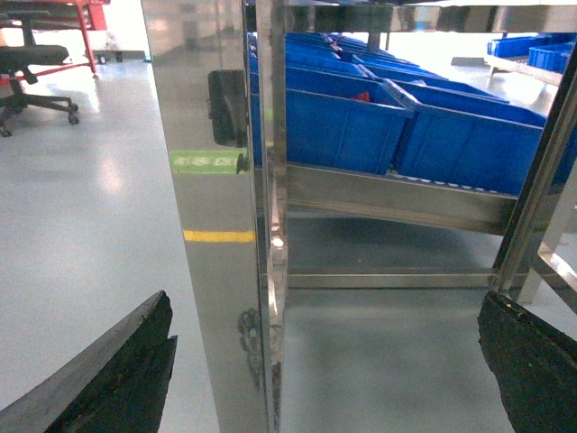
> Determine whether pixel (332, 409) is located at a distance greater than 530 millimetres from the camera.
Yes
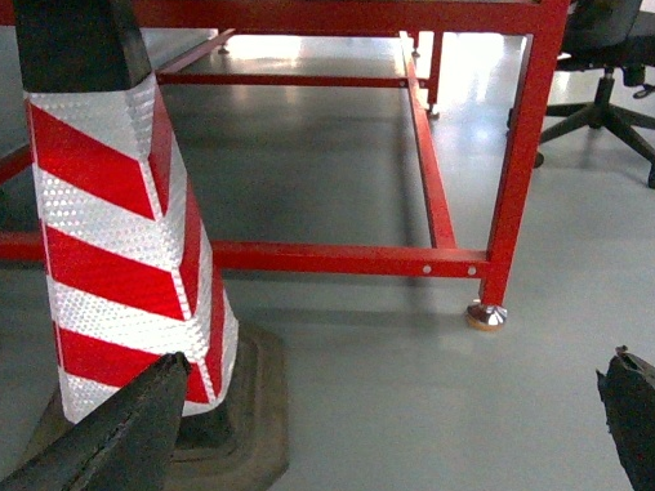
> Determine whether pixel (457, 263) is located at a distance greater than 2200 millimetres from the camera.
No
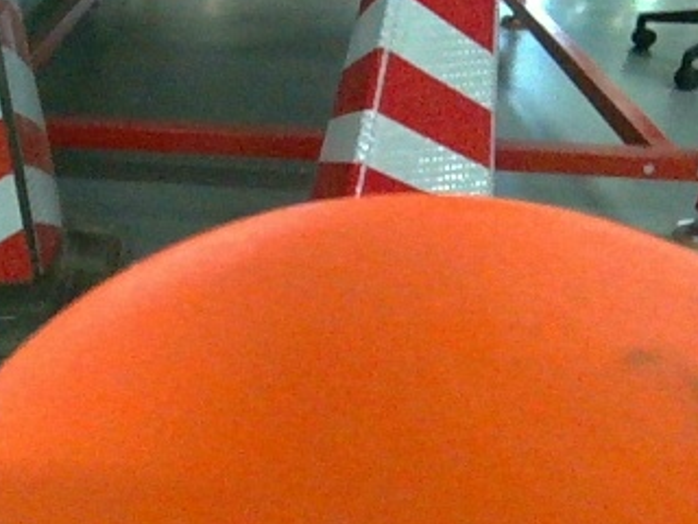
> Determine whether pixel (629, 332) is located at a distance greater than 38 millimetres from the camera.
Yes
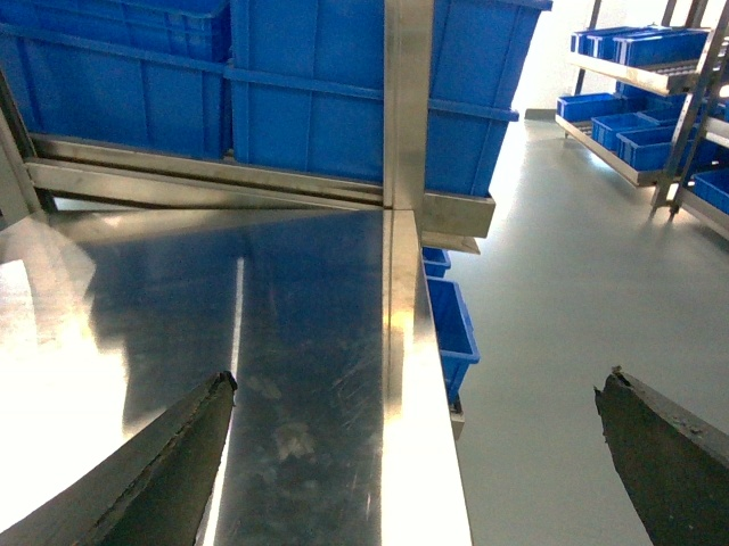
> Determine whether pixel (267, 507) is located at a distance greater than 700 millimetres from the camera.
No
